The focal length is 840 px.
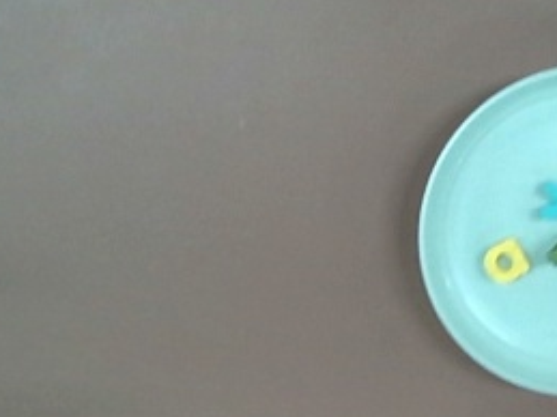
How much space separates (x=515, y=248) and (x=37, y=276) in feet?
1.00

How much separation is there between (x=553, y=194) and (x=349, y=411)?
194 millimetres

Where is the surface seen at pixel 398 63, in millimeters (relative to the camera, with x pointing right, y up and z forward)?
(72, 86, 507)

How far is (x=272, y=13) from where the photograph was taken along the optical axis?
20.38 inches

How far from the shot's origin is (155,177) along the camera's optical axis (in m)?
0.55

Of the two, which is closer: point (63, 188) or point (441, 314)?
point (441, 314)

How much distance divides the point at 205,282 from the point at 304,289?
6.3cm

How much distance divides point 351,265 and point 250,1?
0.549 ft

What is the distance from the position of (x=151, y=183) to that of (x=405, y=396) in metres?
0.21

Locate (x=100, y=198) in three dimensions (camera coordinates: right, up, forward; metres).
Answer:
(-0.108, 0.004, 0.553)

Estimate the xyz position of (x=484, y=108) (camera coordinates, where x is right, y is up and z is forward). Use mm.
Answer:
(117, 57, 474)

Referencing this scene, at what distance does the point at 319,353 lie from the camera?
0.54 m

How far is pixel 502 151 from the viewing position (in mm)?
496

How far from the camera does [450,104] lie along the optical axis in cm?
50.4

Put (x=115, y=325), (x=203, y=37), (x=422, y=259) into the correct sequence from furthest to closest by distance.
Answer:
1. (x=115, y=325)
2. (x=203, y=37)
3. (x=422, y=259)

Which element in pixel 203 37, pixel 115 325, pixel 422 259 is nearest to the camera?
pixel 422 259

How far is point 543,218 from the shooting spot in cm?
49.4

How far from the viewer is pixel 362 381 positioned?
0.54 meters

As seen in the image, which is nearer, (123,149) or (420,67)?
(420,67)

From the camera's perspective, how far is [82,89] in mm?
545

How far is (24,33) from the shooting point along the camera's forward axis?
0.55 m

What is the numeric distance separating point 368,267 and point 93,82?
199mm
